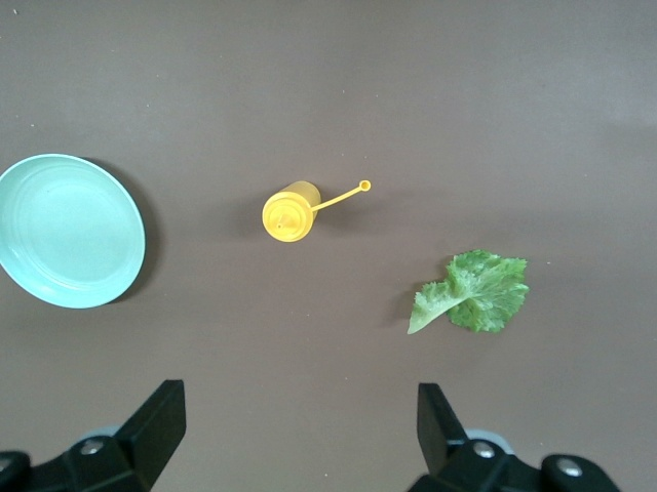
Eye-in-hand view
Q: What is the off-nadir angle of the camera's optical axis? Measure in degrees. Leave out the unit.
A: 14
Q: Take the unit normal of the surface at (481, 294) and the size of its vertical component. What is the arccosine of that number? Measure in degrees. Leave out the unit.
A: 13
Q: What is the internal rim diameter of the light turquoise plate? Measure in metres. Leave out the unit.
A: 0.186
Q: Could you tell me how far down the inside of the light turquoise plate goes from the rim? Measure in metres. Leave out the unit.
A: 0.018
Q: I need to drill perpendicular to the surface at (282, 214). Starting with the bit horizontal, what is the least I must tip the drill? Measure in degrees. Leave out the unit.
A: 79
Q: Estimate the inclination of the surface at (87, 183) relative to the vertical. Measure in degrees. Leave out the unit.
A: 77
